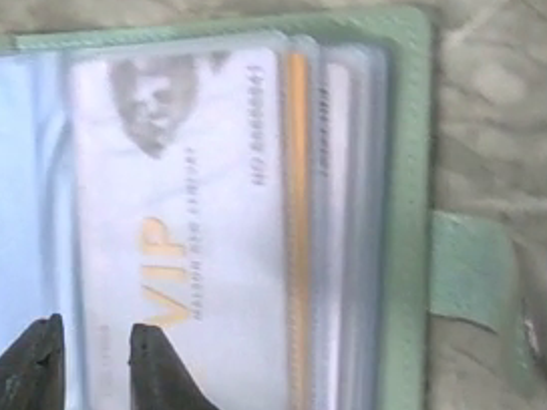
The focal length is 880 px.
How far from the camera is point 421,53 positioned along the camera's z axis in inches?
7.19

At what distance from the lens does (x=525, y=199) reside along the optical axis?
183 millimetres

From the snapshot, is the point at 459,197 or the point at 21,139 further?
the point at 21,139

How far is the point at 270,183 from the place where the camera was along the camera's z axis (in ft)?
0.602

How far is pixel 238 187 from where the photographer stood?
18.6cm

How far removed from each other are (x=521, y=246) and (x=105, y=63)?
97mm

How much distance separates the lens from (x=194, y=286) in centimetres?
19.4

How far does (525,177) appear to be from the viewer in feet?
0.597

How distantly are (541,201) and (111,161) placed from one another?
0.299ft

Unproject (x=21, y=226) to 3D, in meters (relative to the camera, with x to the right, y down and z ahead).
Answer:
(-0.065, 0.005, 0.218)

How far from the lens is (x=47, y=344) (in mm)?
126

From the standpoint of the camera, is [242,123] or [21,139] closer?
[242,123]

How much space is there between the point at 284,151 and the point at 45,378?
8.2 cm

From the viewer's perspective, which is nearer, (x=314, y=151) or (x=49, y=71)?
(x=314, y=151)

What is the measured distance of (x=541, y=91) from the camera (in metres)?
0.179

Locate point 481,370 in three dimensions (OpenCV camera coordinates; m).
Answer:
(0.042, 0.035, 0.190)

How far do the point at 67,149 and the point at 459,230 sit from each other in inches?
3.62

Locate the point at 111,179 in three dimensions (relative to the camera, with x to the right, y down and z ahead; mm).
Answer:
(-38, -6, 200)

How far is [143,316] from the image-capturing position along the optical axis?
0.202 m

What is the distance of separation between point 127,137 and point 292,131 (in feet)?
0.131

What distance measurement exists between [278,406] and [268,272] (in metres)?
0.030
